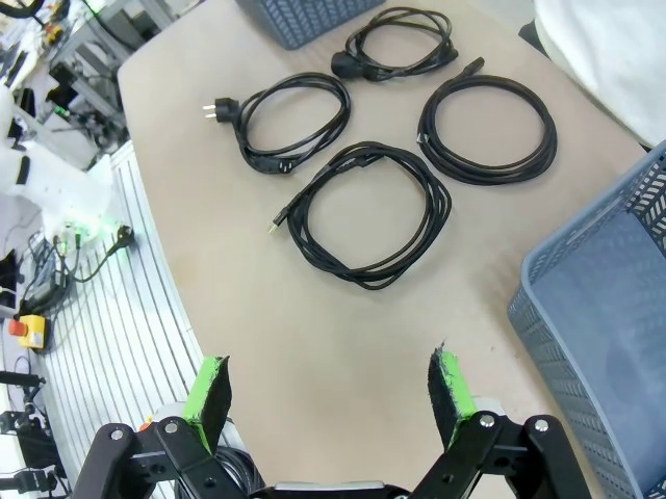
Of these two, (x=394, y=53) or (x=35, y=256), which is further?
(x=35, y=256)

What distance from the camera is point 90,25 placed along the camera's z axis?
4.483 ft

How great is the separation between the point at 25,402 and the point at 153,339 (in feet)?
1.387

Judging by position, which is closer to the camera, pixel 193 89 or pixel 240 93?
pixel 240 93

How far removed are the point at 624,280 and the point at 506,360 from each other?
159 mm

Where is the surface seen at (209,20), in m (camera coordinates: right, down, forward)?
(-0.254, -0.491, 0.648)

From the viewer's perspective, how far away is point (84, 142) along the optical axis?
186.2 centimetres

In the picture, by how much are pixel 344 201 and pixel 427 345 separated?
0.186m

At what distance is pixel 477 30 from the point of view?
18.10 inches

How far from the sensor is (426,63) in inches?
17.17

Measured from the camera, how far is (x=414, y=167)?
39.0 centimetres

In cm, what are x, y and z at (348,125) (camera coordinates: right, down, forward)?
(2.1, -16.7, 46.2)

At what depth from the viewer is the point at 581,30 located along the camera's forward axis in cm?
33.6

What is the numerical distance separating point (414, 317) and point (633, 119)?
382 mm

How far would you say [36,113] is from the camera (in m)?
1.630

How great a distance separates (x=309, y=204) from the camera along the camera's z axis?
1.422 feet

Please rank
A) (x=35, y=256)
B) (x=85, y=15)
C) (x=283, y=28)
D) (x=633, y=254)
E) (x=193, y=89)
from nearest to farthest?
(x=633, y=254)
(x=283, y=28)
(x=193, y=89)
(x=35, y=256)
(x=85, y=15)

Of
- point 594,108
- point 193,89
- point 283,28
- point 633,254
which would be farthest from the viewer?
point 193,89

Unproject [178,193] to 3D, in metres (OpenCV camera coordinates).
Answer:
(-0.221, -0.090, 0.507)

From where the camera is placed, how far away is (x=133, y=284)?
660 mm

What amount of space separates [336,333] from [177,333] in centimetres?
35.0

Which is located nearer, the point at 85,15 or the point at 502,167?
the point at 502,167

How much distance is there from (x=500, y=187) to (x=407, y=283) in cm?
15.0
